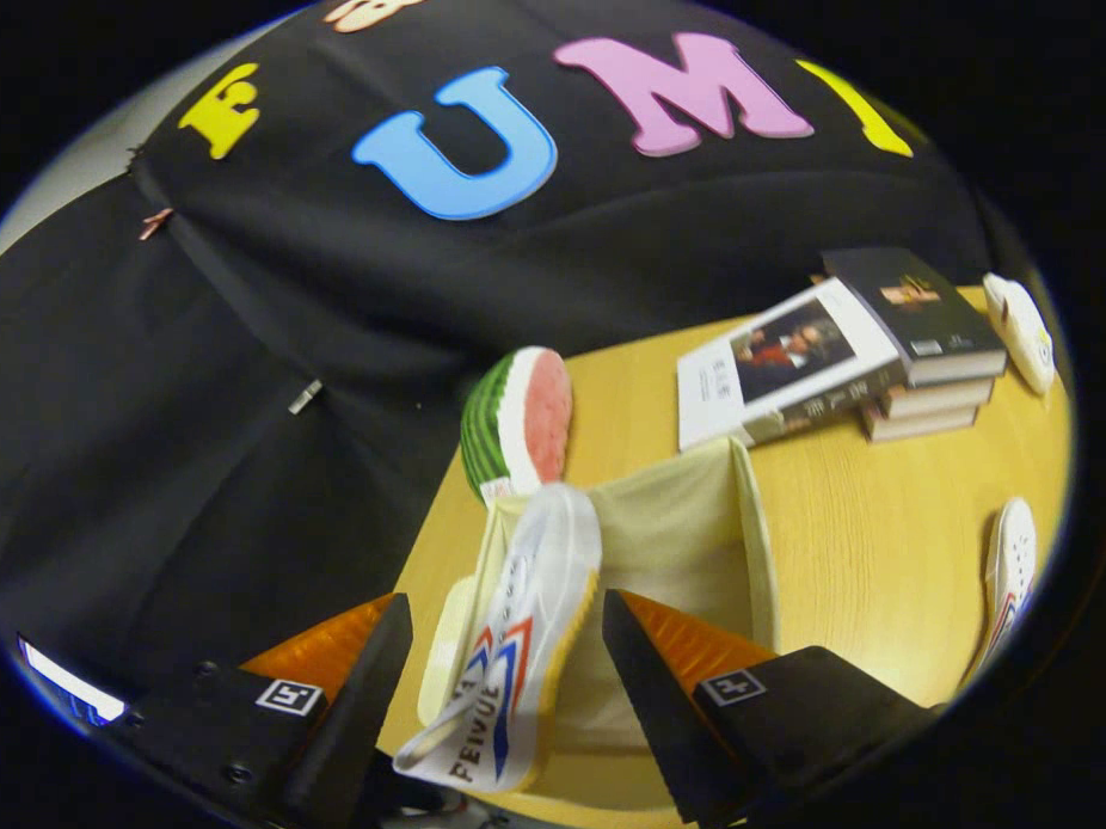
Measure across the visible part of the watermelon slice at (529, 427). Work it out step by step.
True span ≈ 15.0 cm
Edges: (461, 427), (569, 427)
Span in the image = 569 - 461 = 108 px
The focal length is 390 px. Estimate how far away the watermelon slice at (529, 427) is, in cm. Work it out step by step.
Distance = focal length × true span / span in the image = 390 × 15.0 / 108 = 54.2 cm
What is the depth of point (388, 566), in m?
0.996
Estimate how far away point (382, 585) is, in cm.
96.5
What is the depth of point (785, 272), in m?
0.522
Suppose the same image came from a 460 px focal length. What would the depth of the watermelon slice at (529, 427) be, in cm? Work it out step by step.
Distance = focal length × true span / span in the image = 460 × 15.0 / 108 = 63.9 cm
